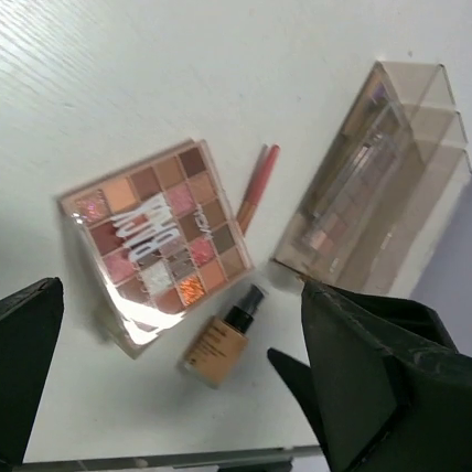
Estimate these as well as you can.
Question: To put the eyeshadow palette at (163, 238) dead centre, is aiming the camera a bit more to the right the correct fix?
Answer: No

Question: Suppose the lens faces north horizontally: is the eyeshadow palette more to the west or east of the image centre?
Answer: West

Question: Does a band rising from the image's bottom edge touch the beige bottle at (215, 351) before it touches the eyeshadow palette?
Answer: Yes

